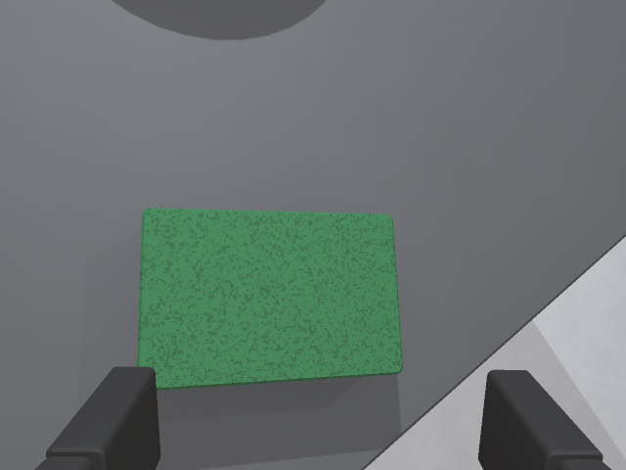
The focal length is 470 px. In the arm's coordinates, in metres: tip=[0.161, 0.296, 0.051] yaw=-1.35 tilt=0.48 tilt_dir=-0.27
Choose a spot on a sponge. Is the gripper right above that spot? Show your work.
Sponge: at (266, 297)
Spot straight below the gripper: (261, 376)
Offset right in the image ≈ -0.003 m
Offset up in the image ≈ 0.031 m
Image right, in the arm's axes = (cos(yaw), sin(yaw)) = (cos(-1.35), sin(-1.35)) = (0.219, -0.976)
Image up, in the arm's axes = (-sin(yaw), cos(yaw)) = (0.976, 0.219)
Move = offset right × image right + offset up × image up = -0.003 × (0.219, -0.976) + 0.031 × (0.976, 0.219) = (0.030, 0.010) m
Target = tip + move = (0.161, 0.296) + (0.030, 0.010) = (0.191, 0.306) m
Length of the move = √(0.030² + 0.010²) = 0.032 m
Lined up (within 0.02 m)? 0.032 ≥ 0.02, so no
